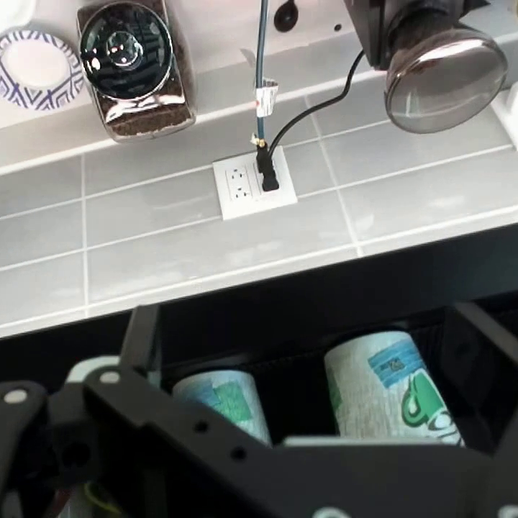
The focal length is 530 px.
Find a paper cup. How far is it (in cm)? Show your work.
Pixel: (385, 398)
Endpoints: (332, 408), (435, 385)
Size in pixels = √((435 − 332)² + (408 − 385)²) = 106 px
Actual size ≈ 6.3 cm
Depth = focal length × actual size ÷ size in pixels = 530 × 6.3 ÷ 106 = 31.5 cm
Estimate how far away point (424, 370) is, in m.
0.326
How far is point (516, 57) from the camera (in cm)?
82.0
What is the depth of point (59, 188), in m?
0.905
